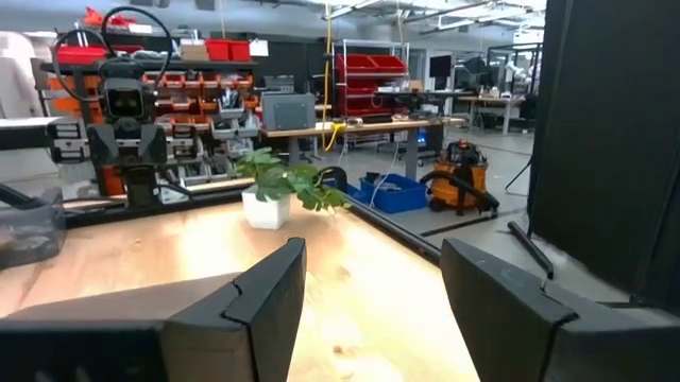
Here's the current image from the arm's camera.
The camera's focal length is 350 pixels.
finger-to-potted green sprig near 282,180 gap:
43.7 cm
